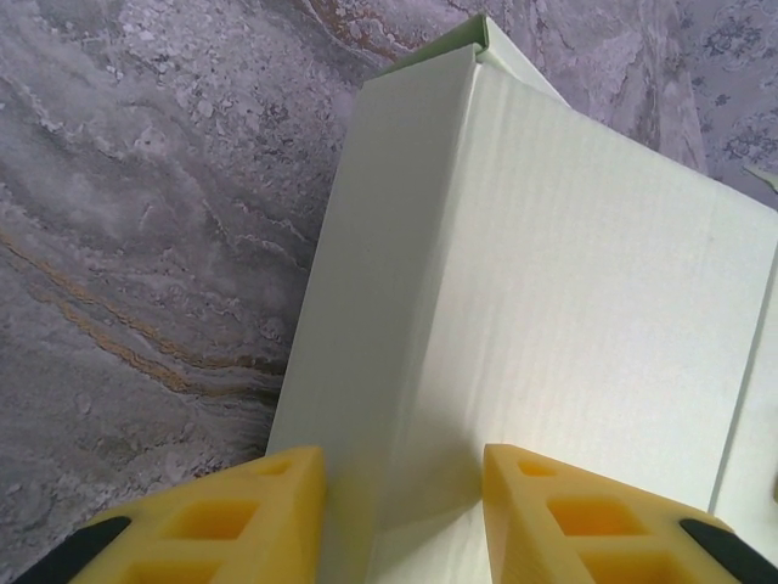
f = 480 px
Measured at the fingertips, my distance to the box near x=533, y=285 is 4.6cm.
